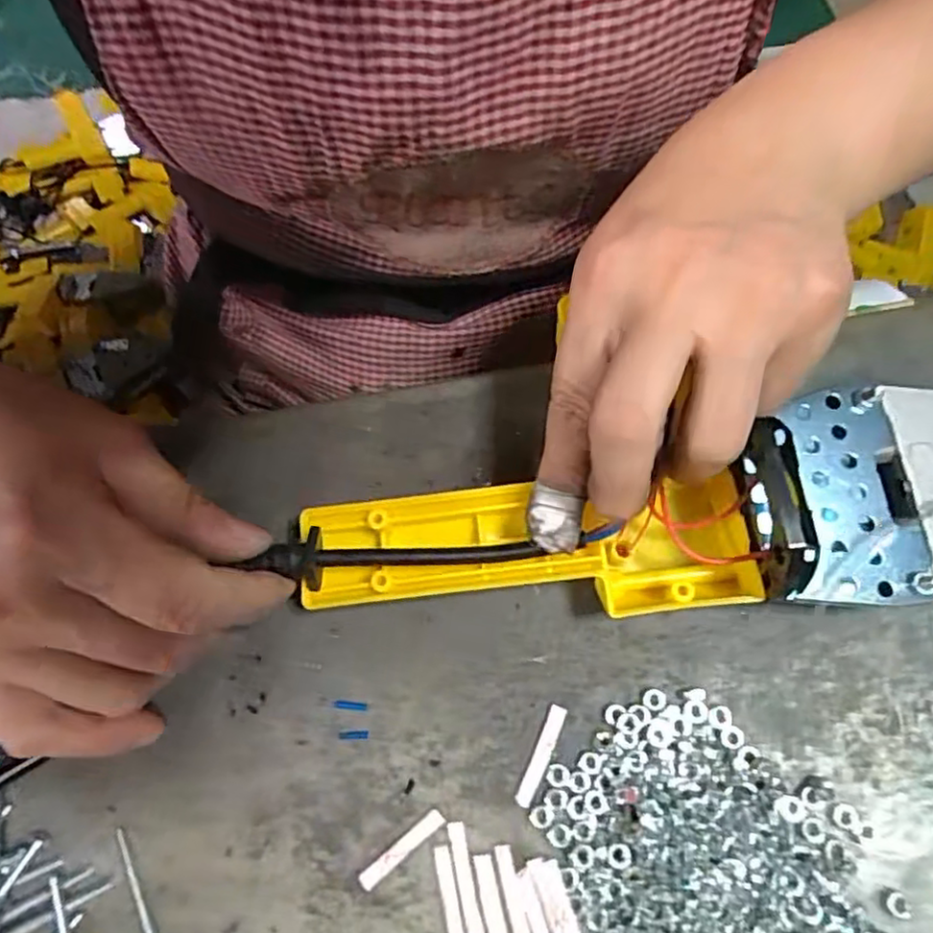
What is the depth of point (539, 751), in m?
0.21
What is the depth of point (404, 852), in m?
0.20
